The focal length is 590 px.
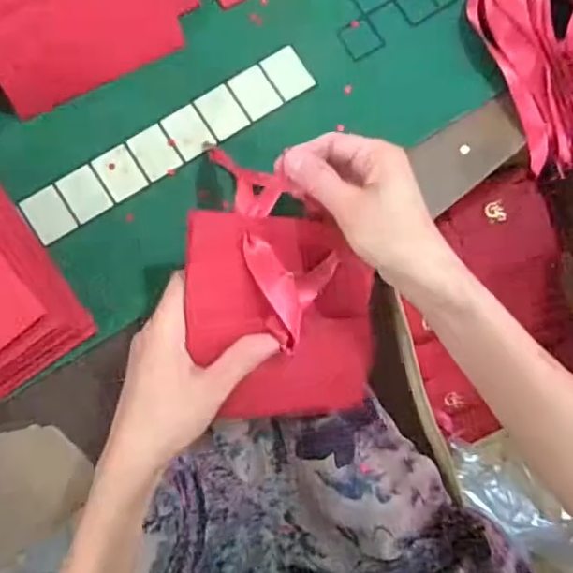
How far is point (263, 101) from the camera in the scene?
1.526 ft

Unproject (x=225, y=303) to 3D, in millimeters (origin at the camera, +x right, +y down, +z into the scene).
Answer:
(-40, 11, 384)

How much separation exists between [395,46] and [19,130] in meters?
0.304

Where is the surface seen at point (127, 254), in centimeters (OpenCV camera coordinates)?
(-12.0, -2.4, 44.2)

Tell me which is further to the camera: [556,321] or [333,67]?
[556,321]

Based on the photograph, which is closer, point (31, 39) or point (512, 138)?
point (31, 39)

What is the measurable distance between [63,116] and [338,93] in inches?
8.50

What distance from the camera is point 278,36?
472mm

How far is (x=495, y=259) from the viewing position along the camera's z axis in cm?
91.9

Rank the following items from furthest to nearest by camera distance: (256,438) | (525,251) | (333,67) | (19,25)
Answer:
1. (525,251)
2. (256,438)
3. (333,67)
4. (19,25)

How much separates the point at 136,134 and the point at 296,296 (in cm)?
18.7

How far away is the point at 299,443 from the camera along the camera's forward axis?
501mm

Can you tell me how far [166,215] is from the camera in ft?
1.467

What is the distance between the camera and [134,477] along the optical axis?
0.343 metres

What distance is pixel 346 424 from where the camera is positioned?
49.5 centimetres

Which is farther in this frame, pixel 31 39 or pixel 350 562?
pixel 350 562

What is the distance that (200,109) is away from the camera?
1.516ft

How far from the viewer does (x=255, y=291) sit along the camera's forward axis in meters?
0.394

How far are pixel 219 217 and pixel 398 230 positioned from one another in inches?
4.49

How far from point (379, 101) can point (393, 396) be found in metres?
0.423

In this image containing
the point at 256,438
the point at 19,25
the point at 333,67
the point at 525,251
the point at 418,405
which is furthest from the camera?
the point at 525,251

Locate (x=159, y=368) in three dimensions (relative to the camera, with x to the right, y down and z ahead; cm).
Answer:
(-7.8, 5.1, 36.2)

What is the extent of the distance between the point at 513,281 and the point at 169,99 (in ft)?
2.139
